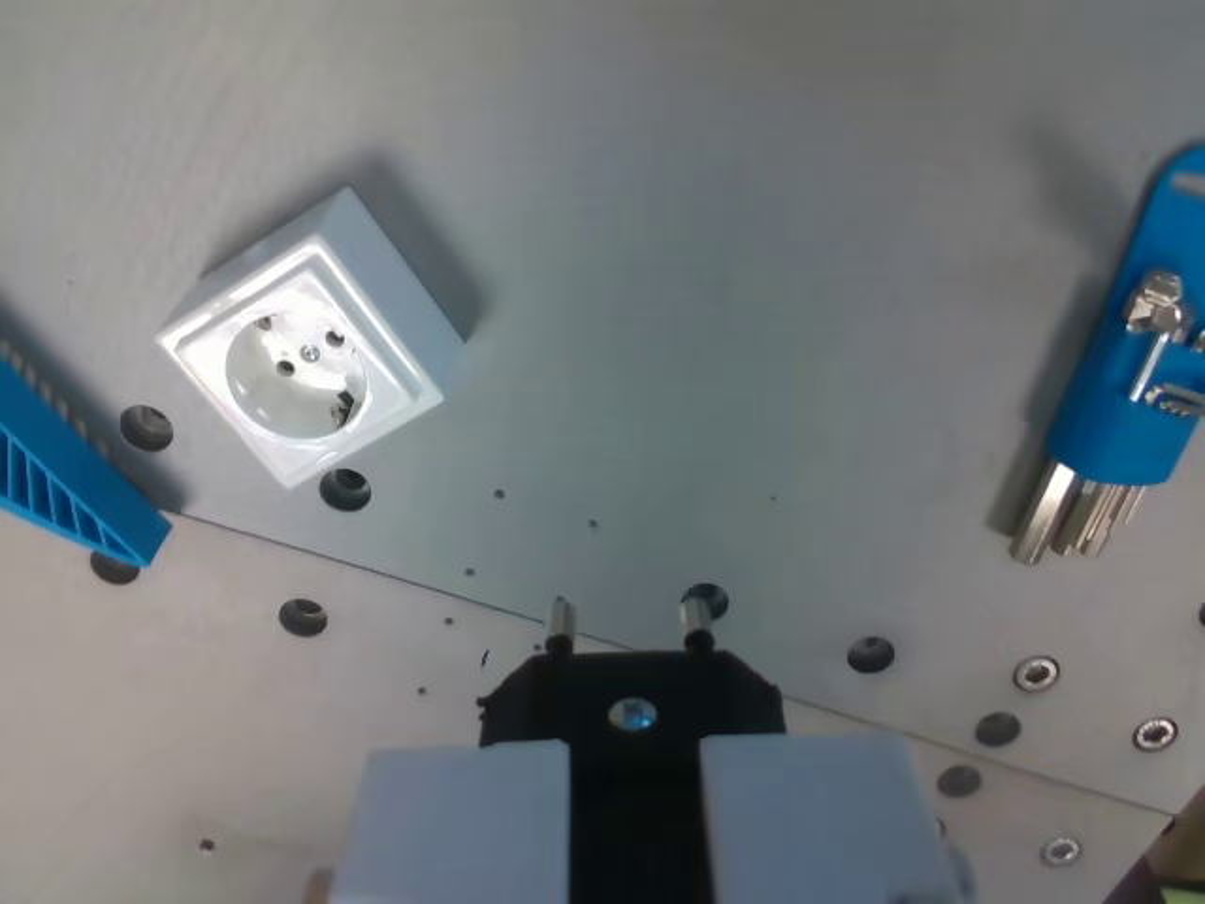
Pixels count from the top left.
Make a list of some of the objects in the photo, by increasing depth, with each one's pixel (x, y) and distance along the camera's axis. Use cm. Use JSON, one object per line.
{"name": "white power socket", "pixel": [317, 341], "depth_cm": 35.0}
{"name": "blue plastic holder", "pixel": [51, 479], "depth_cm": 37.2}
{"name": "blue hex key set", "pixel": [1134, 402], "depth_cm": 37.3}
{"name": "blue plastic holder", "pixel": [1106, 435], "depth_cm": 38.0}

